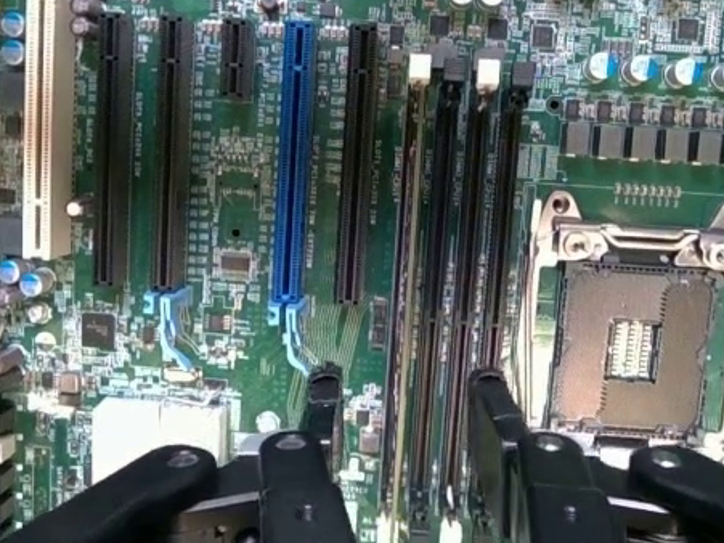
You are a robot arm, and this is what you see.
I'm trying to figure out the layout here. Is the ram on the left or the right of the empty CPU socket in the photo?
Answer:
left
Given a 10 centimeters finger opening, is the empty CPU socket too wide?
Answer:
no
